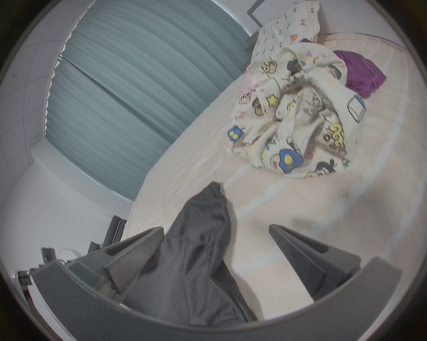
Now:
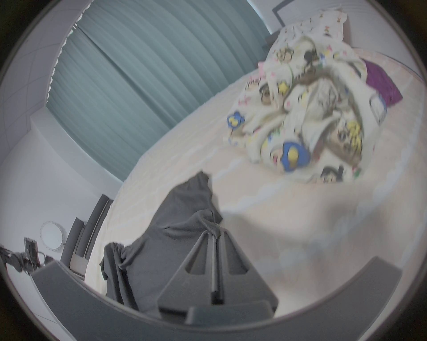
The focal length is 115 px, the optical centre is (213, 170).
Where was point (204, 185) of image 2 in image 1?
[217, 193]
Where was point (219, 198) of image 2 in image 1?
[232, 202]
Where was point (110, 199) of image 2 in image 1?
[122, 219]
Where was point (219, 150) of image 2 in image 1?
[225, 161]
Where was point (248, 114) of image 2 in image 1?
[245, 128]
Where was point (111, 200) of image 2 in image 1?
[124, 220]
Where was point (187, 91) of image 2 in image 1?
[181, 105]
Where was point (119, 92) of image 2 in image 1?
[116, 116]
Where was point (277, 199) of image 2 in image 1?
[281, 196]
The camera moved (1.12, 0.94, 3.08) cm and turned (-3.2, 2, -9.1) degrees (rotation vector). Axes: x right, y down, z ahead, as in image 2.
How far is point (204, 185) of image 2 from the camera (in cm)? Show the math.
Match in image 1: (217, 193)
Lens distortion: small
Without the rotation = (217, 193) rotated by (3.2, -2, 9.1) degrees = (210, 186)
Parallax in x = 210 - 204 = 6 px, too small to triangulate
Depth by eye ≈ 18.8 cm
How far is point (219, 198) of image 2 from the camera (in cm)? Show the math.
Match in image 1: (232, 202)
Lens distortion: small
Without the rotation = (232, 202) rotated by (3.2, -2, 9.1) degrees = (223, 197)
Parallax in x = 223 - 219 = 4 px, too small to triangulate
Depth by eye ≈ 17.6 cm
